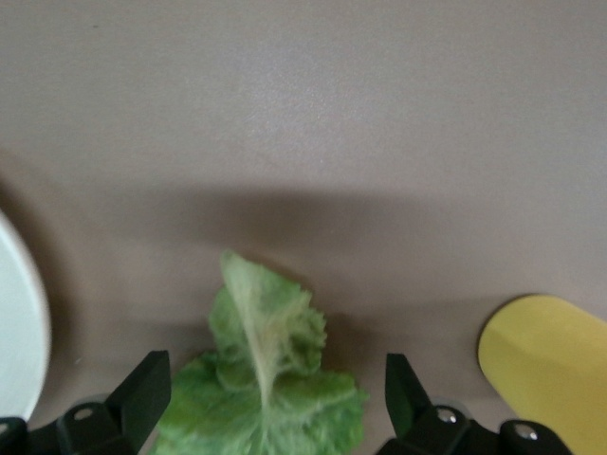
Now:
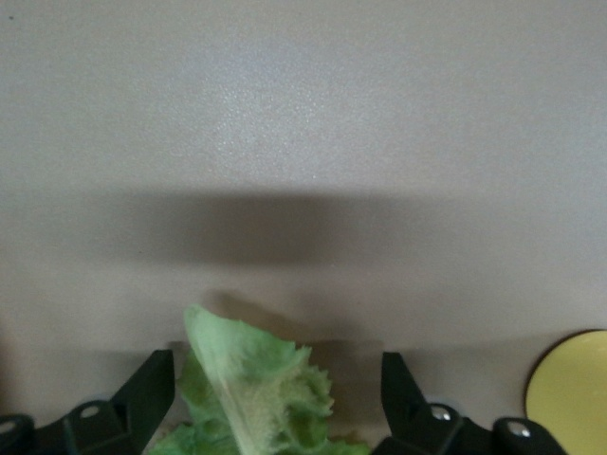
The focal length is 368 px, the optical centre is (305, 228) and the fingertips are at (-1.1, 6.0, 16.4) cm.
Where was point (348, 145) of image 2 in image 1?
[349, 138]
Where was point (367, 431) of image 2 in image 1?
[352, 366]
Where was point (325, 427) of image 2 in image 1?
[319, 356]
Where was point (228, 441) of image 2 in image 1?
[243, 363]
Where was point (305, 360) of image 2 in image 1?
[307, 302]
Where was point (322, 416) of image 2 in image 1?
[318, 347]
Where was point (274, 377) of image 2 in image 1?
[283, 311]
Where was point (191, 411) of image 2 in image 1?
[216, 339]
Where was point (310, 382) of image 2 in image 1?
[310, 320]
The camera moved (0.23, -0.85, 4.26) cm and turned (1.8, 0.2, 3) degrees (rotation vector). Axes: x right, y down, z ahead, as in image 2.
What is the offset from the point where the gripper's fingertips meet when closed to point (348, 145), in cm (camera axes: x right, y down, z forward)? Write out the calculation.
In image 1: (349, 138)
Lens distortion: small
With the camera's turn undone = (349, 138) rotated by (-1.8, -0.2, -3) degrees = (343, 148)
Disparity in x = 343 − 348 = -5 px, too small to triangulate
Depth by eye ≈ 14.6 cm
Right of the camera = (x − centre x) × depth / focal length = (348 − 305) × 14.6 / 368 = 1.7 cm
Down from the camera = (y − centre y) × depth / focal length = (145 − 228) × 14.6 / 368 = -3.3 cm
Offset = (right, down, depth) − fingertips = (1.7, -3.3, 14.6) − (-1.1, 6.0, 16.4) = (2.8, -9.3, -1.8) cm
Between the fingers? no
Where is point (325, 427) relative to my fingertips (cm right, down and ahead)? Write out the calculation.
In image 1: (319, 356)
Lens distortion: small
With the camera's turn undone = (319, 356) rotated by (-1.8, -0.2, -3) degrees = (325, 368)
Disparity in y = 368 − 427 = -59 px
Pixels from centre = 368 − 228 = 140 px
Depth = (focal length × move down − pixels from centre × move ahead) / disparity = (368 × (-0.85) − 140 × 4.26) / (-59) = (-312.8 − 596.4) / (-59) = -909.2 / (-59) = 15.4 cm
Right of the camera = (x − centre x) × depth / focal length = (325 − 305) × 15.4 / 368 = 0.8 cm
Down from the camera = (y − centre y) × depth / focal length = (427 − 228) × 15.4 / 368 = 8.3 cm
Offset = (right, down, depth) − fingertips = (0.8, 8.3, 15.4) − (-1.1, 6.0, 16.4) = (1.9, 2.3, -1.0) cm
Between the fingers? no
